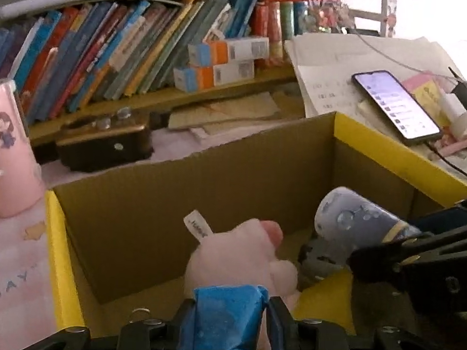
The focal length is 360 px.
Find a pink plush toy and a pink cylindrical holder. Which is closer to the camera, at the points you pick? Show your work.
Pink plush toy: at (240, 256), depth ≈ 21.2 cm
Pink cylindrical holder: at (1, 158), depth ≈ 34.4 cm
Depths: 21.2 < 34.4
Closer to the camera: pink plush toy
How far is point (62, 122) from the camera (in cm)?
52.5
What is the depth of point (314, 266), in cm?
24.3
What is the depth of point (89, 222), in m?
0.226
